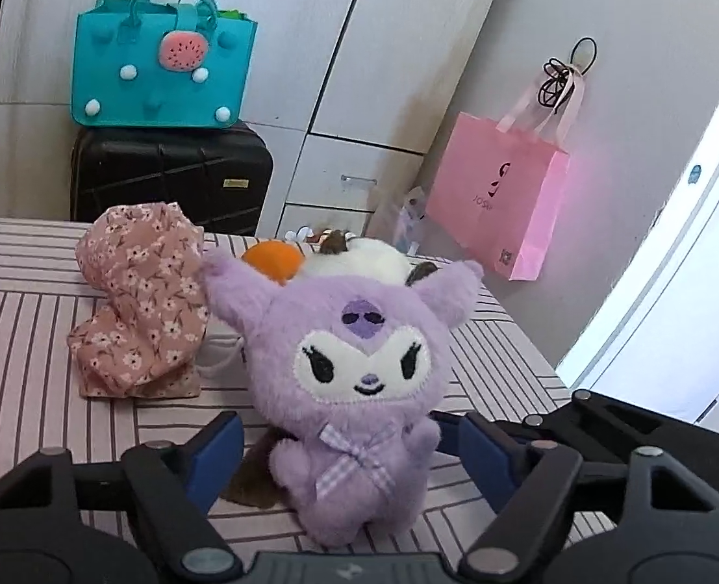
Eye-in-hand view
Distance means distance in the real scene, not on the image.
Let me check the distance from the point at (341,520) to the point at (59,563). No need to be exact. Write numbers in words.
twelve centimetres
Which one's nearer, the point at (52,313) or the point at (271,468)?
the point at (271,468)
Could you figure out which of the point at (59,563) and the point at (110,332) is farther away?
the point at (110,332)
